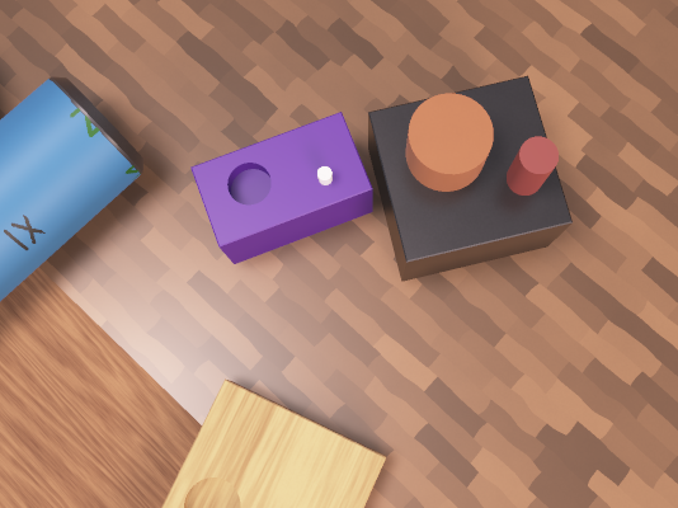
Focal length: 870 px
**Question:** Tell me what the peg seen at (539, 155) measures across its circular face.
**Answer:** Around 1.4 centimetres.

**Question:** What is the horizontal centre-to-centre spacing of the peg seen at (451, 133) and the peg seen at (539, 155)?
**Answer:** Around 3.2 centimetres.

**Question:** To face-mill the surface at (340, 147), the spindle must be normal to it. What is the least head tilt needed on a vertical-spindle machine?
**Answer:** Around 0°.

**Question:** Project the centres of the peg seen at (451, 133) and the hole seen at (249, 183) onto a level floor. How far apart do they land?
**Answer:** Around 7.7 centimetres.

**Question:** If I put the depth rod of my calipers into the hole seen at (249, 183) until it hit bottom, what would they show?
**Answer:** Around 0.9 centimetres.

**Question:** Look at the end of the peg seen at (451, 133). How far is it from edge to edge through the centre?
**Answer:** Around 3.1 centimetres.

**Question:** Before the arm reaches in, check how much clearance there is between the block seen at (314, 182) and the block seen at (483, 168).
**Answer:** Around 0.5 centimetres.

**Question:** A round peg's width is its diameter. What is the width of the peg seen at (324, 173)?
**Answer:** Around 0.6 centimetres.

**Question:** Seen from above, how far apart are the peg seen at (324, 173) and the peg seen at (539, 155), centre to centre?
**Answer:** Around 7.6 centimetres.

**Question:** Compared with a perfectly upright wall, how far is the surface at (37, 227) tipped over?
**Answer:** Around 33°.

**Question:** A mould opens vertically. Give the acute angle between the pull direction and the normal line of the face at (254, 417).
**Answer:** Around 0°.

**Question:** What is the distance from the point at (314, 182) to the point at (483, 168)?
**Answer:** Around 6.6 centimetres.

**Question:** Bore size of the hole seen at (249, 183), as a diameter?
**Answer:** Around 1.7 centimetres.

